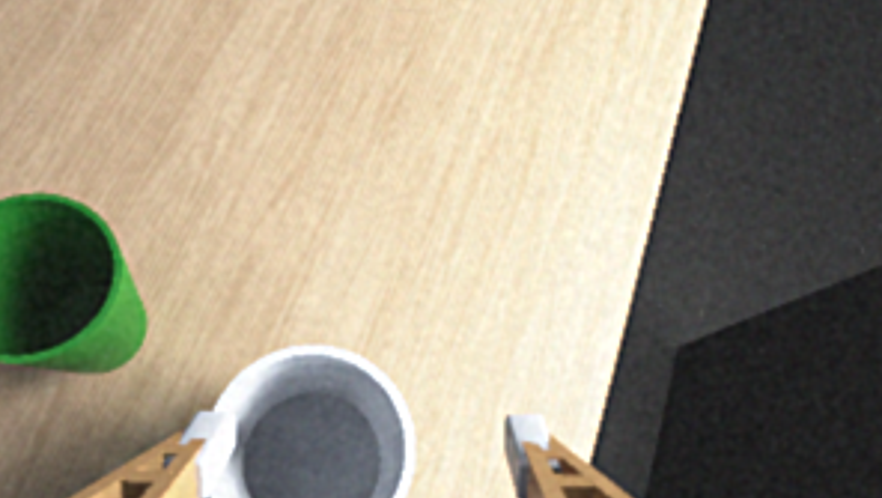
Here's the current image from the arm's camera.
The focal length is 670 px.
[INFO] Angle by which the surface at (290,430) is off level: 0 deg
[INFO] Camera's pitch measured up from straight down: 22 deg
